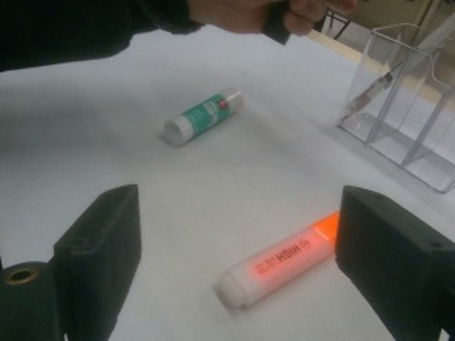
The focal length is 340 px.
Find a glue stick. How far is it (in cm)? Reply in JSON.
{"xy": [262, 272], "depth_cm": 20.5}
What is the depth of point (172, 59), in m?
0.45
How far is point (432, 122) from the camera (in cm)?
28.0
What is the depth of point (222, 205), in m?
0.26
